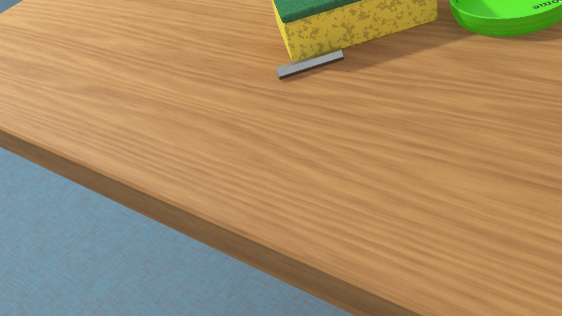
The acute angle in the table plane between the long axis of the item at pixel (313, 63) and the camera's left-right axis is 11 degrees.
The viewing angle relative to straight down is 53 degrees.
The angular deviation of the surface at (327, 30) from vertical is 0 degrees.
